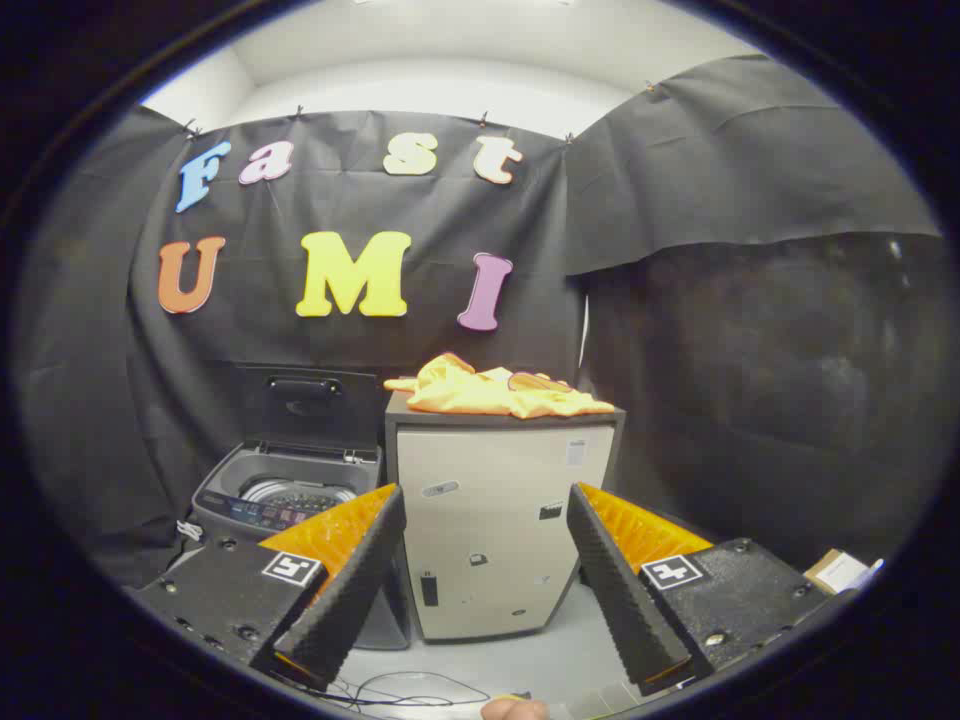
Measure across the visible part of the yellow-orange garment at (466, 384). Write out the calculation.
Actual span ≈ 35.8 cm
Edge pixels: (397, 379), (587, 393)
Span in pixels = √((587 - 397)² + (393 - 379)²) = 191 px
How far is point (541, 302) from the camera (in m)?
1.11
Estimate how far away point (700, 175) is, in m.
0.52
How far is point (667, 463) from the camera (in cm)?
77.0
